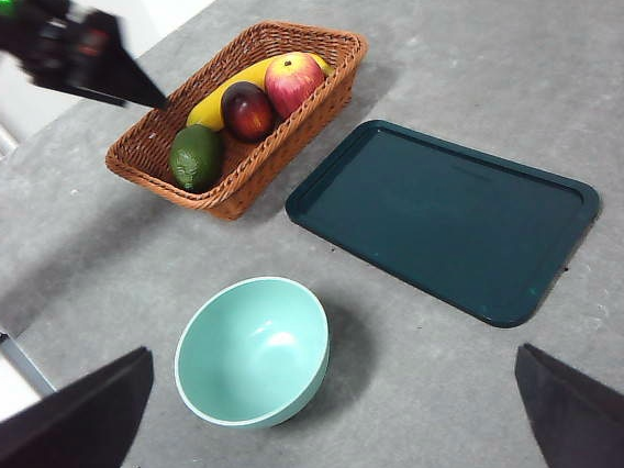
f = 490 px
Tool tip moves 20 in along its heading. Still short of the dark tray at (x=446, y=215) afterwards? Write 1 for yes and 0 for no. -> 0
Left or right of the gripper: the dark tray? Tell me briefly. -> Easy: right.
